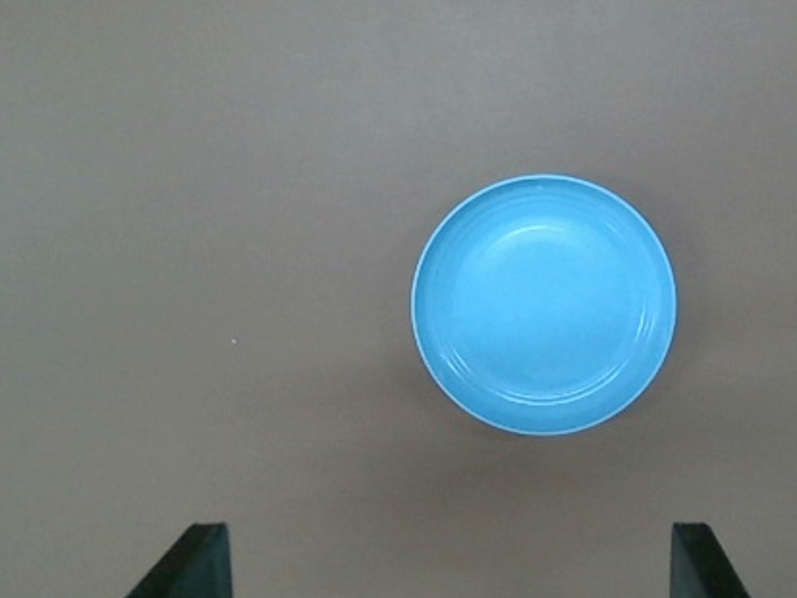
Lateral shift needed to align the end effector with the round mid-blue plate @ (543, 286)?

Something like 4 cm right.

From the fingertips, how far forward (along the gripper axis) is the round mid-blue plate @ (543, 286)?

Around 41 cm to go.

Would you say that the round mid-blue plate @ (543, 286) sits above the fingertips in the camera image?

Yes.

